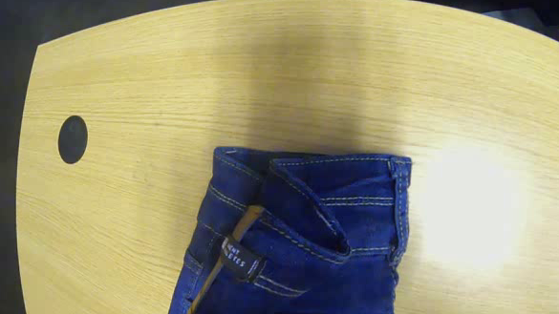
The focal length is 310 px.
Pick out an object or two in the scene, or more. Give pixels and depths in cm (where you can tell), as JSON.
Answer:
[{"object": "waist", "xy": [312, 242]}, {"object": "bench", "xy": [179, 81], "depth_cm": 22.9}]

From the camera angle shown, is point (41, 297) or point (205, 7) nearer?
point (205, 7)

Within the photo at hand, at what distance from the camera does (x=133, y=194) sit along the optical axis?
0.233m

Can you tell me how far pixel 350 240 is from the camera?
14.3 centimetres

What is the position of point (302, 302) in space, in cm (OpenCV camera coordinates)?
(1.3, 7.1, 12.1)

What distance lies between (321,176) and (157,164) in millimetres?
134

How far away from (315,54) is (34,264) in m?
0.419

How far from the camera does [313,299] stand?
0.122 m

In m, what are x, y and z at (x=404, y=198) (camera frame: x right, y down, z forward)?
(0.070, 0.023, 0.157)

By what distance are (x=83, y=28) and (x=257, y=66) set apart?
334 millimetres

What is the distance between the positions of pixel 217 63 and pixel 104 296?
0.883ft

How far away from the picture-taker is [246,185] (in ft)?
0.634

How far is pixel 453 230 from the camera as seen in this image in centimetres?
16.3

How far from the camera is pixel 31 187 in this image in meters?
0.286

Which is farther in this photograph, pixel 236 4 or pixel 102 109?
pixel 102 109

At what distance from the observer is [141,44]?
0.805 ft

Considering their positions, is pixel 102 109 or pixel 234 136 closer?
pixel 234 136

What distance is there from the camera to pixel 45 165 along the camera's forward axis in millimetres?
278
